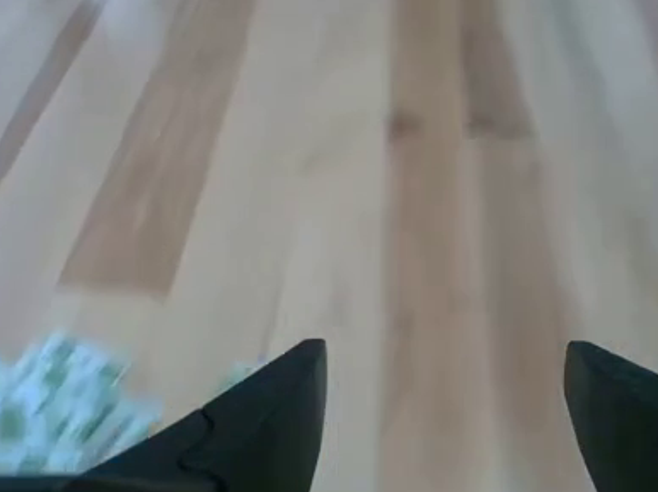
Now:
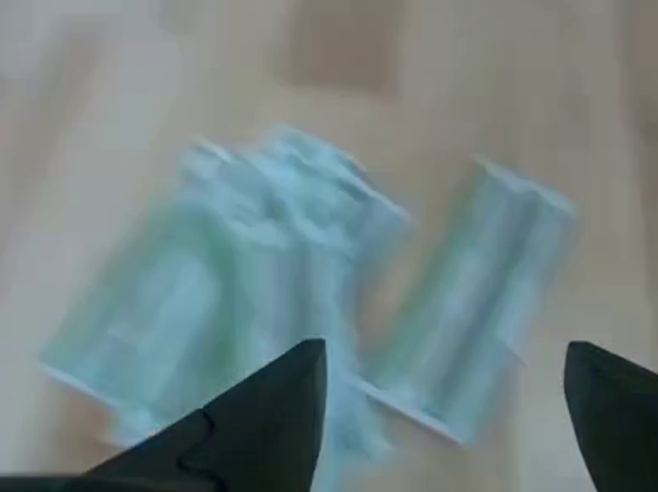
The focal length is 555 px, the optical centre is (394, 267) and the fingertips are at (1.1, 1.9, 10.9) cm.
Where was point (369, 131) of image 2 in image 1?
[136, 333]
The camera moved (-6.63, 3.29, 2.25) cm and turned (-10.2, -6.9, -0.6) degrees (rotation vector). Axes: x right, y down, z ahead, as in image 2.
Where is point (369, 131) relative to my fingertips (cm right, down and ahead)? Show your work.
In image 1: (136, 333)
Lens distortion: small
Without the rotation = (136, 333) rotated by (10.2, 6.9, 0.6) degrees = (214, 231)
Disparity in x = 214 - 369 = -155 px
Pixels from centre = 214 - 394 = -180 px
Depth = (focal length * move right - pixels from centre * move ahead) / disparity = (555 * (-6.63) - (-180) * 2.25) / (-155) = (-3679.65 - (-405)) / (-155) = -3274.65 / (-155) = 21.1 cm
Right of the camera = (x - centre x) * depth / focal length = (369 - 394) * 21.1 / 555 = -1.0 cm
Down from the camera = (y - centre y) * depth / focal length = (131 - 267) * 21.1 / 555 = -5.2 cm
From the fingertips = (right, down, depth) - fingertips = (-1.0, -5.2, 21.1) - (1.1, 1.9, 10.9) = (-2.1, -7.1, 10.2) cm
Between the fingers? no
